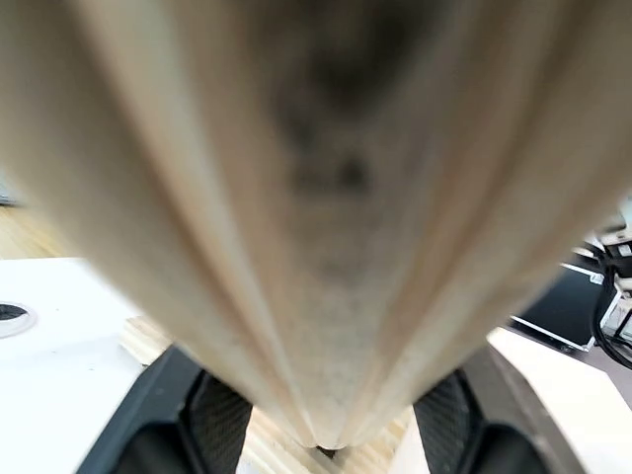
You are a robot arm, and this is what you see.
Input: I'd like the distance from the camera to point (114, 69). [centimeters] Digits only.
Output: 4.0
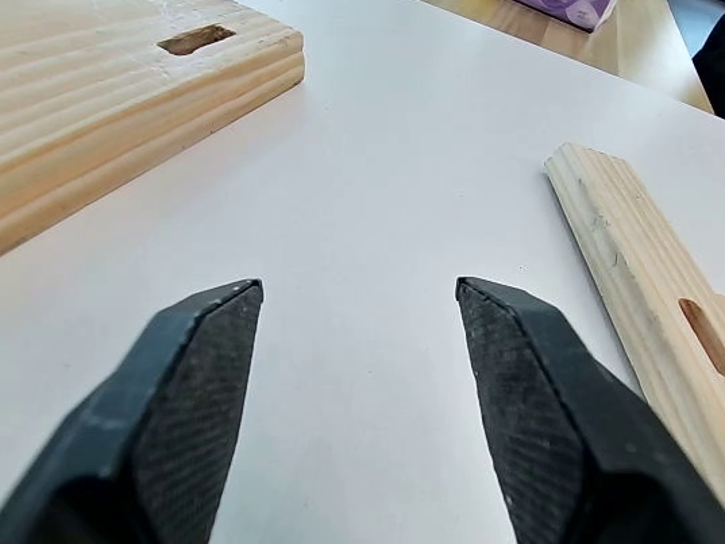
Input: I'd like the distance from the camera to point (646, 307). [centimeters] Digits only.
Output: 16.1
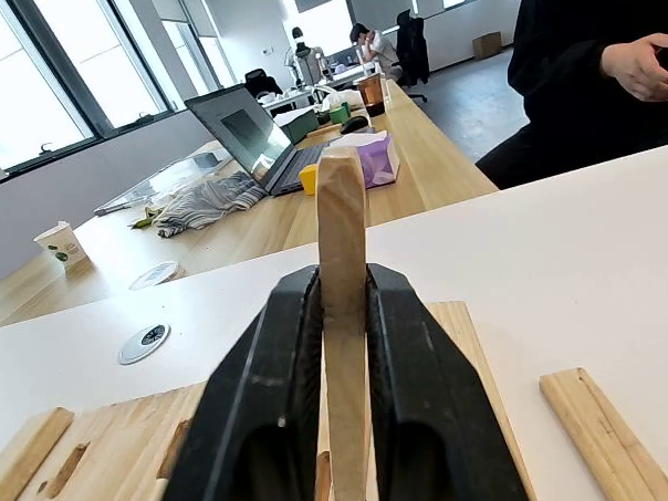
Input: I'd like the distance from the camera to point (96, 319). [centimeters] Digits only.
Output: 47.7
